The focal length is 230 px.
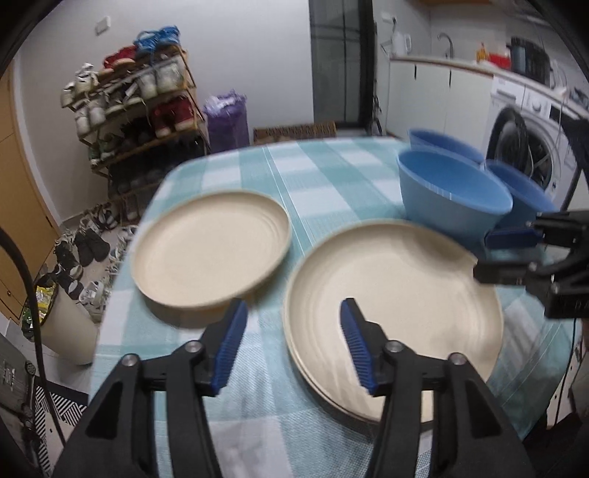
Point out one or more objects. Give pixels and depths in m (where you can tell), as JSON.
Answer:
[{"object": "washing machine", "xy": [526, 147]}, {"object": "smaller cream plate", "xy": [210, 254], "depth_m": 0.251}, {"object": "large cream plate", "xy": [394, 309], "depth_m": 0.183}, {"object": "purple bag", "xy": [225, 118], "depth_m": 0.807}, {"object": "large light-blue bowl", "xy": [453, 195]}, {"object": "shoe rack", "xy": [136, 110], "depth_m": 0.792}]

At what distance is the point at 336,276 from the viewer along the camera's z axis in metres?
0.21

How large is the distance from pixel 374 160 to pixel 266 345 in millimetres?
437

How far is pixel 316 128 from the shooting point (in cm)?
119.8

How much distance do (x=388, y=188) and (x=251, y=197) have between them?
0.23 meters

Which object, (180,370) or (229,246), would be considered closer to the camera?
(180,370)

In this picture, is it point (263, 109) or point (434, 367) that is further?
point (263, 109)

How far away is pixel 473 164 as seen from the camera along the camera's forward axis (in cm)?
24.3

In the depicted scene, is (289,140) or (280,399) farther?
(289,140)

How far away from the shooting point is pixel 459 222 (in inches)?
7.15

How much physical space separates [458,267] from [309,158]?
36.8cm

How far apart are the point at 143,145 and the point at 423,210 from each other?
115.4 centimetres

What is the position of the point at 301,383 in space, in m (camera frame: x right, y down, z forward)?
(0.007, 0.105, 0.148)

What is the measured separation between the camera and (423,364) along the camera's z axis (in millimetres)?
66

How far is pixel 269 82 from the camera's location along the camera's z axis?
3.281 feet

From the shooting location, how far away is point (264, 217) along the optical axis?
0.29 meters

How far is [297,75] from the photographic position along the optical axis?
1.00 meters

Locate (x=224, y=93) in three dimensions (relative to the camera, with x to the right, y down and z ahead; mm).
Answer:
(-371, -809, 981)
